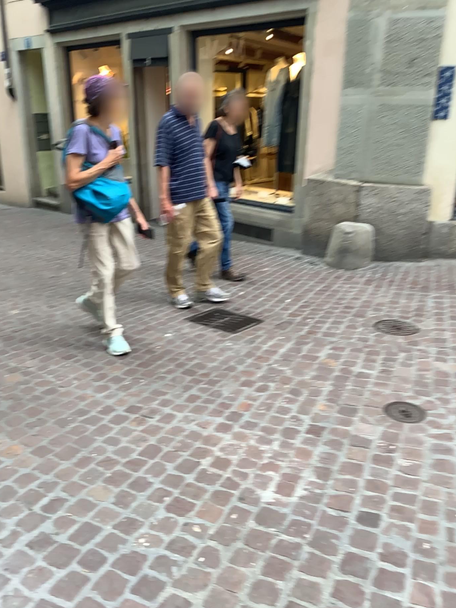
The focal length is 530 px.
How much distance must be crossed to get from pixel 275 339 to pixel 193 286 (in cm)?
132

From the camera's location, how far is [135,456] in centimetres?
235

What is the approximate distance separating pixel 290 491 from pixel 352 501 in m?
0.24

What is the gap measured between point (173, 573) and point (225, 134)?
393 cm

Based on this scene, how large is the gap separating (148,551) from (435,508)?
1067mm

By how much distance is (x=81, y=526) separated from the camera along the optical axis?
1924mm

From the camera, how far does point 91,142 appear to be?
3.13 meters

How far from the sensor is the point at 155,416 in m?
2.68

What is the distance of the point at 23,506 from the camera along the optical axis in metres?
2.04

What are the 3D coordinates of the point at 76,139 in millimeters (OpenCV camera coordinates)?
(-896, -971, 3126)

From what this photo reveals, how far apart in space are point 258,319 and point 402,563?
7.91 ft

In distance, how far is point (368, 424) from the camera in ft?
8.49

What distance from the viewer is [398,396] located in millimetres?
2835

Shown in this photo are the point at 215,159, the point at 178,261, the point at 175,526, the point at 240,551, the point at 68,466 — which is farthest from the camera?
the point at 215,159

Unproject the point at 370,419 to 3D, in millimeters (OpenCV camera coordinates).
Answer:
(704, 568, 2631)

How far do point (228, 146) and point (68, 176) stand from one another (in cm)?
202

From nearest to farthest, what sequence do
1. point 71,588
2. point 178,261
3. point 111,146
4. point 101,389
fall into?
point 71,588 → point 101,389 → point 111,146 → point 178,261

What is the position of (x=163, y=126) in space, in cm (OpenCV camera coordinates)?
(-48, -131, 393)

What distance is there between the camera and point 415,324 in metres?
3.81

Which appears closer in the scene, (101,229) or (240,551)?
(240,551)

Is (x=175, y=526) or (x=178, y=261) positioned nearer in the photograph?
(x=175, y=526)

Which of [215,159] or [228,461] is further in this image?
[215,159]

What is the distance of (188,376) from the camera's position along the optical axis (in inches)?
122
